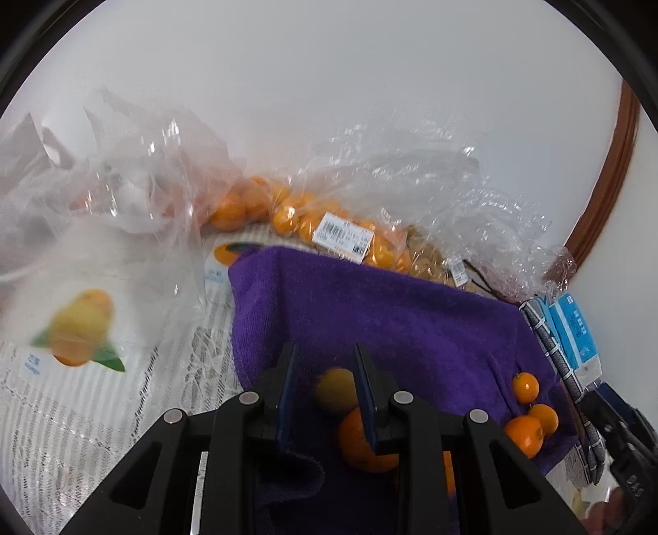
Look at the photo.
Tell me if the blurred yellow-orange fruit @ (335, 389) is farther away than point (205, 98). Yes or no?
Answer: No.
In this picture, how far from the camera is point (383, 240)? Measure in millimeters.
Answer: Around 267 millimeters.
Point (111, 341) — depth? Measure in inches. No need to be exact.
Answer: Around 5 inches.
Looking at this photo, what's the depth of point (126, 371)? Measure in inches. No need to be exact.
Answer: Around 4 inches.
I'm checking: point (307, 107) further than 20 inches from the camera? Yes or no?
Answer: No.
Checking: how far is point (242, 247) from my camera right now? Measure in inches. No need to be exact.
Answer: Around 9 inches.
